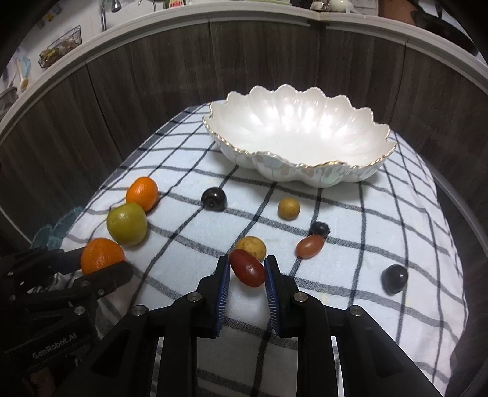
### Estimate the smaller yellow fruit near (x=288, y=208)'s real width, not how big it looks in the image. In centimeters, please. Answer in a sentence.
Edge to edge, the smaller yellow fruit near (x=288, y=208) spans 2.3 centimeters.

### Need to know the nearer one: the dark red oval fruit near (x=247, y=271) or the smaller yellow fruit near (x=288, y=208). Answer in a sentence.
Of the dark red oval fruit near (x=247, y=271) and the smaller yellow fruit near (x=288, y=208), the camera is closer to the dark red oval fruit.

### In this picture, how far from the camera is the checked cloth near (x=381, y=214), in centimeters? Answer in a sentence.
From the lens, the checked cloth near (x=381, y=214) is about 19.1 centimeters away.

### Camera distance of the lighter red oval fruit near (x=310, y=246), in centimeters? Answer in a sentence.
The lighter red oval fruit near (x=310, y=246) sits 16.0 centimeters from the camera.

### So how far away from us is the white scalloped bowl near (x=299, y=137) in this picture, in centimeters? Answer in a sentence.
The depth of the white scalloped bowl near (x=299, y=137) is 29.9 centimeters.

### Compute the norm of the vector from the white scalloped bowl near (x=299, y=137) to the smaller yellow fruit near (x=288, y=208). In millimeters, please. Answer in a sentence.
The distance from the white scalloped bowl near (x=299, y=137) to the smaller yellow fruit near (x=288, y=208) is 174 millimeters.

